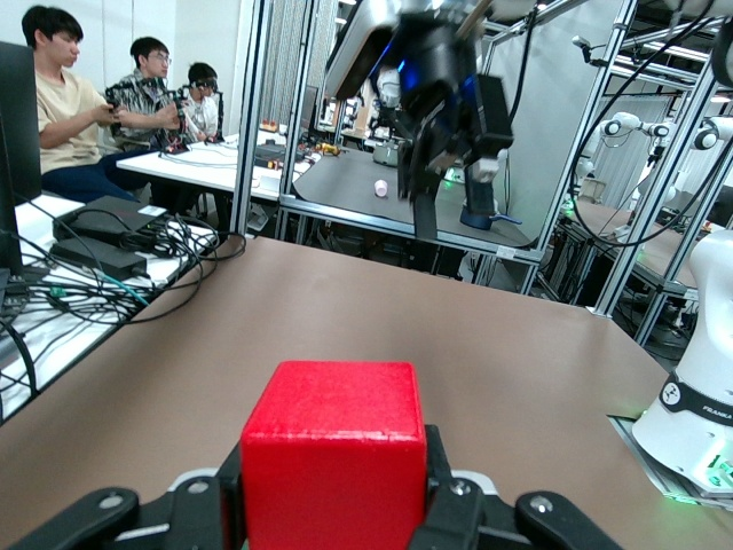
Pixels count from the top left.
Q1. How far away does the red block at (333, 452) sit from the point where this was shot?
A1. Estimated at 136 mm.

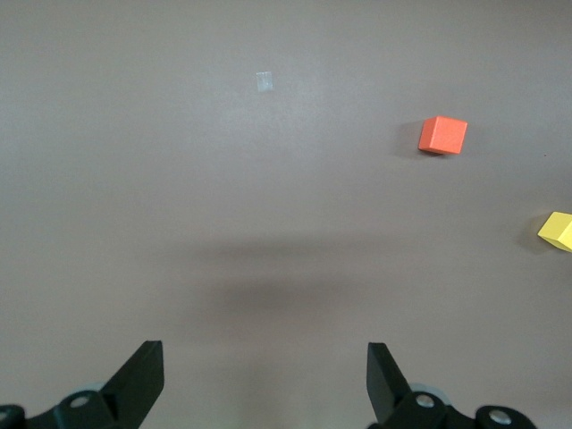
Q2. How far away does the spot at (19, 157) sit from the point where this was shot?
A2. Estimated at 564 mm.

